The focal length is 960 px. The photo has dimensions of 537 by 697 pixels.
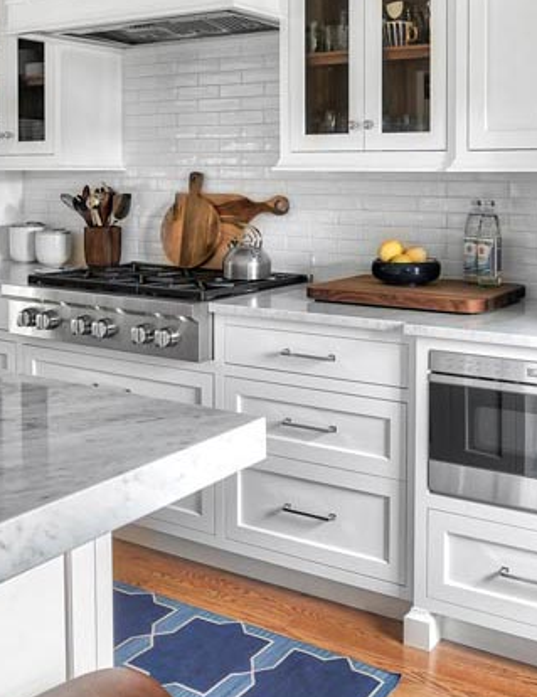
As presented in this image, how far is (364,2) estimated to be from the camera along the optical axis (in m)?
3.07

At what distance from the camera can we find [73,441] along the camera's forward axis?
1216 mm

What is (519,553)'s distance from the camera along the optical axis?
2.64 metres

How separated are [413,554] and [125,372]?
1.24m

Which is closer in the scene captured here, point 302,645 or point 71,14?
point 302,645

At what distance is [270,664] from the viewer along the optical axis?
109 inches

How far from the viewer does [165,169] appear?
13.4ft

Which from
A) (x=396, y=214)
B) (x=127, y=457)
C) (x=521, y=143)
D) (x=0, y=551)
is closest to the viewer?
(x=0, y=551)

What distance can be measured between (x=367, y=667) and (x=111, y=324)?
1.46 metres

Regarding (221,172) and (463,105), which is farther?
(221,172)

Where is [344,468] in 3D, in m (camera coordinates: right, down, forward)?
(0.24, 0.37, 2.98)

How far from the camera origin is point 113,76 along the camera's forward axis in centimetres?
414

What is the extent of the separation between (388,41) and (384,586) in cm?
173

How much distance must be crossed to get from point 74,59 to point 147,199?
64 centimetres

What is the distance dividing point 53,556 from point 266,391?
84.7 inches

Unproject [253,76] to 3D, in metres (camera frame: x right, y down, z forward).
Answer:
(-0.06, -1.07, 3.74)

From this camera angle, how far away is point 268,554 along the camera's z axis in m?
3.20

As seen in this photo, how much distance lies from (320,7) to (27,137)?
1.53m

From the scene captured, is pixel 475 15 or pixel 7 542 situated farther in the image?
pixel 475 15

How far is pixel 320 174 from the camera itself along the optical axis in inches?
141

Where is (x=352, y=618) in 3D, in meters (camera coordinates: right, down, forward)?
(0.27, 0.85, 3.04)

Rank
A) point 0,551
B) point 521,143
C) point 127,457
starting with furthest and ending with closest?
point 521,143
point 127,457
point 0,551

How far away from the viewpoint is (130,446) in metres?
1.18
